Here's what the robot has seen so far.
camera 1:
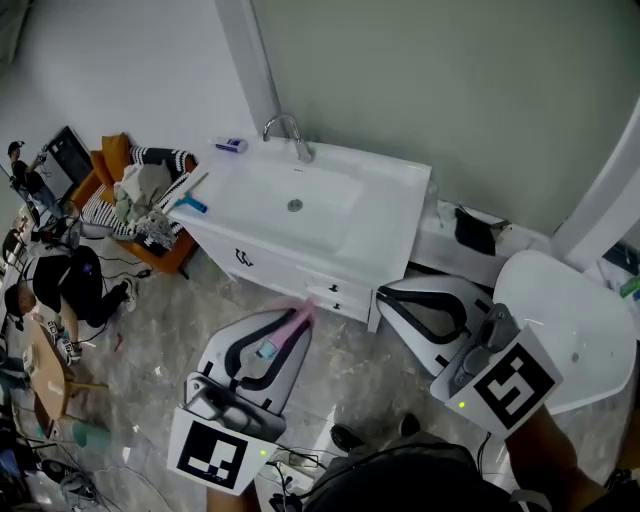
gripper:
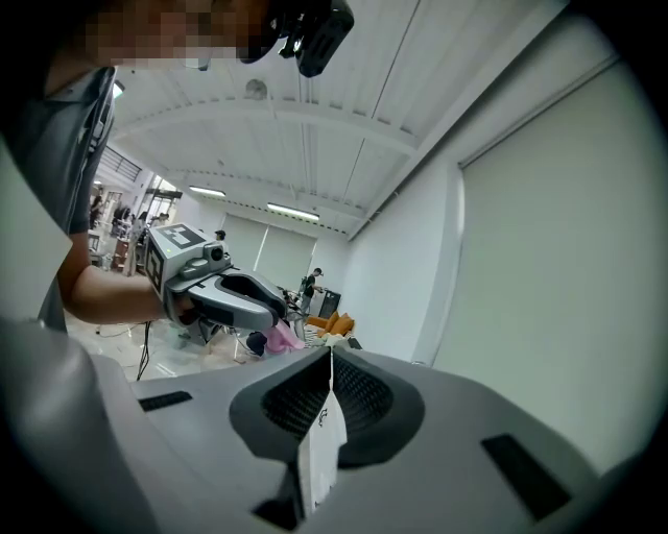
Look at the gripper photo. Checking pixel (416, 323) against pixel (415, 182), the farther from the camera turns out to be pixel (415, 182).
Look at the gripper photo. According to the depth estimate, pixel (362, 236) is 3.57 m from the camera.
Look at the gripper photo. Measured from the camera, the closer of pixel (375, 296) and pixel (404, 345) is pixel (404, 345).
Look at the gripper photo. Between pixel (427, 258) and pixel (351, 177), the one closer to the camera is pixel (427, 258).
